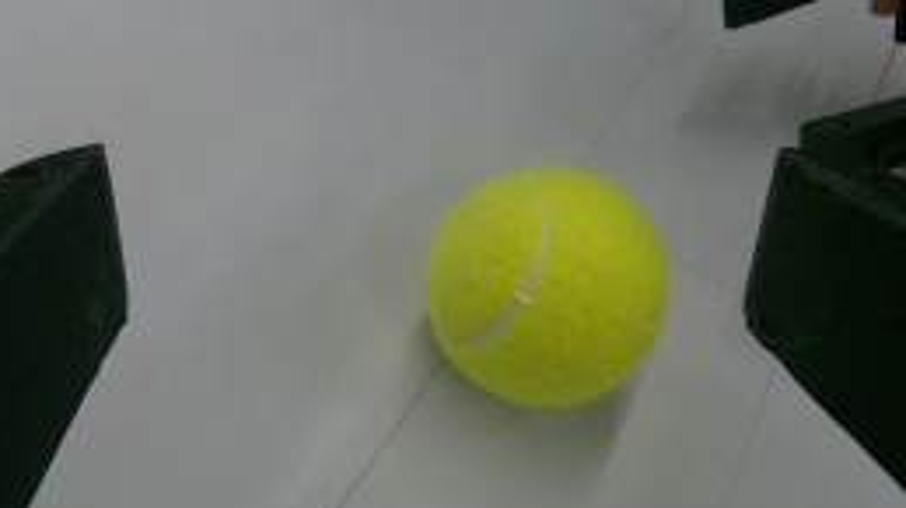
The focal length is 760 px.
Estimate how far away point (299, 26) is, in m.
0.308
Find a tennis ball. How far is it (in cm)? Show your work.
Position in the image: (543, 268)
Edges: (425, 289), (666, 289)
Size in the image = 666 - 425 = 241 px
True size: about 6.2 cm
Distance = focal length * true size / size in the image = 760 * 6.2 / 241 = 19.6 cm
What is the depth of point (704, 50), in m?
0.352
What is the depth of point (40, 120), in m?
0.256
